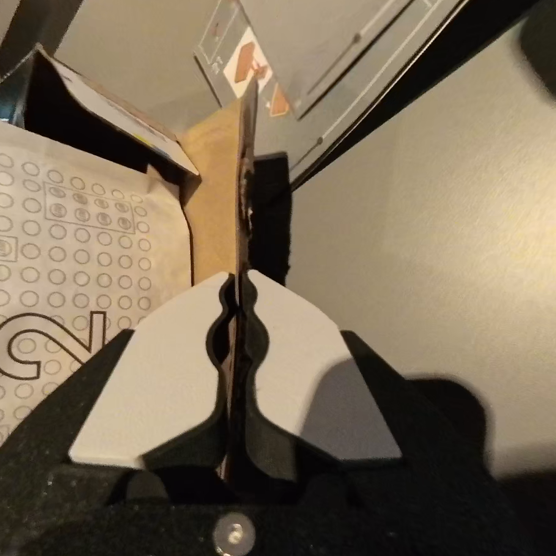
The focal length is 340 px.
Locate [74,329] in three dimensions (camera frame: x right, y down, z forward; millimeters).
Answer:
(-68, 18, 104)

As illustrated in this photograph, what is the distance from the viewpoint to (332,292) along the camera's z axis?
0.17m

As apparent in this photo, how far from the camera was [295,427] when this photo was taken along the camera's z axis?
6.7cm

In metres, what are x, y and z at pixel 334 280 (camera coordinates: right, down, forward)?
(0.025, 0.003, 0.167)

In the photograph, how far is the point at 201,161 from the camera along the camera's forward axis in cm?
15.6

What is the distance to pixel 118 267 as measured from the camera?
0.401ft

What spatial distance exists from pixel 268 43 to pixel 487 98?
4.35 inches

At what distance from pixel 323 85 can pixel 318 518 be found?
178 millimetres

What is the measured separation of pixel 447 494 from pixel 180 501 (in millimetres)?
115

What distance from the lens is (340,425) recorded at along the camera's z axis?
6.9 cm

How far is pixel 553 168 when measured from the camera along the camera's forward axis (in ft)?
0.44

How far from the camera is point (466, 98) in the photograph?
15.1 centimetres

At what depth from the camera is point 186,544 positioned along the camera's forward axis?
0.04 meters

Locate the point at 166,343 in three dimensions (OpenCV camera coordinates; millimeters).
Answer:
(-30, 18, 86)

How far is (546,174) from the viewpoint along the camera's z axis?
13.6 centimetres

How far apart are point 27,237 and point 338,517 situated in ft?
0.37
